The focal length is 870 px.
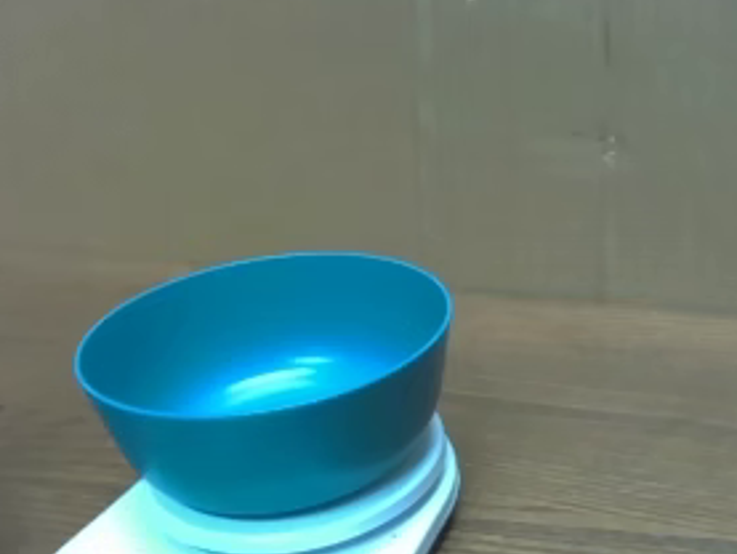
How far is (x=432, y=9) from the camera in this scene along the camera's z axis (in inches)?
24.55

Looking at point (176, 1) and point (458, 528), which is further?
point (176, 1)

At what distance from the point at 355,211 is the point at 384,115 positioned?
85 mm

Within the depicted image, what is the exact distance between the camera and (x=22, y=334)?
69.3cm

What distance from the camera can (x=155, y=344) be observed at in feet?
1.46

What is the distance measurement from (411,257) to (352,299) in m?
0.24

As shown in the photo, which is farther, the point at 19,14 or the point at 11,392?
the point at 19,14

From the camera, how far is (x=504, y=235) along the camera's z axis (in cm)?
65.5

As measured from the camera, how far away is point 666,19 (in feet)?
1.80

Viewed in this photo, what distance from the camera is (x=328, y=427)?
33.7 centimetres

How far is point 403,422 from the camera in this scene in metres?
0.36

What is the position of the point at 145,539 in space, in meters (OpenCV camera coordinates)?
(-0.097, 0.116, 0.390)

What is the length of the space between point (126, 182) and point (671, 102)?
0.49 meters

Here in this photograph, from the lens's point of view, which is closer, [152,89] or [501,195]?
[501,195]

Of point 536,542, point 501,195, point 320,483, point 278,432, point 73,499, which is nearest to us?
point 278,432

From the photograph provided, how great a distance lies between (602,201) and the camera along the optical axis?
1.999ft

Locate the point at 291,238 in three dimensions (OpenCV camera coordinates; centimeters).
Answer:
(-6.2, -3.2, 75.0)

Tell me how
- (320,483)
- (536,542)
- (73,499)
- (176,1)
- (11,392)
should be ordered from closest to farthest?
(320,483)
(536,542)
(73,499)
(11,392)
(176,1)

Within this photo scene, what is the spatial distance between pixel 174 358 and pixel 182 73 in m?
0.36

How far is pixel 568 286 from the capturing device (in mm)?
644

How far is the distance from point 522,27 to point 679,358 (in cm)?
25.0

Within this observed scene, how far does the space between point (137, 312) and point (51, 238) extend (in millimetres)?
488

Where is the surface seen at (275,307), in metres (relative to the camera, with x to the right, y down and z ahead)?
(-0.048, 0.017, 0.476)
